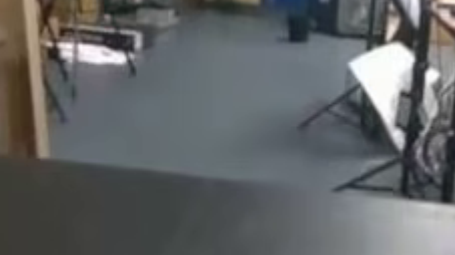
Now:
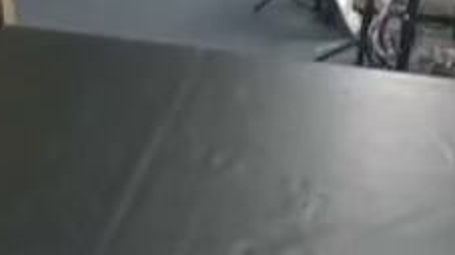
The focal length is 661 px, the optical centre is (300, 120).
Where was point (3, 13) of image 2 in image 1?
[37, 142]
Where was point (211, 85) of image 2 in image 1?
[220, 219]
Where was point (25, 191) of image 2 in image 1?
out of view
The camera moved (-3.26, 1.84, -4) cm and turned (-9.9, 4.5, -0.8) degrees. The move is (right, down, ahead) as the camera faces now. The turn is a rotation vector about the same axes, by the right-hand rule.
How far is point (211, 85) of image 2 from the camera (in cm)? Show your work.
In image 1: (220, 219)
Lens distortion: small
Without the rotation = (220, 219) rotated by (9.9, -4.5, 0.8) degrees = (167, 103)
Shift in x = 167 − 211 = -44 px
Pixels from centre = 167 − 300 = -133 px
Depth = (focal length × move right − pixels from centre × move ahead) ÷ shift = (661 × (-3.26) − (-133) × (-4)) ÷ (-44) = (-2154.86 − 532) ÷ (-44) = -2686.86 ÷ (-44) = 61.1 cm
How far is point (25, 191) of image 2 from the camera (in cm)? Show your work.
In image 1: out of view, so can't triangulate
Estimated depth ≈ 43.3 cm
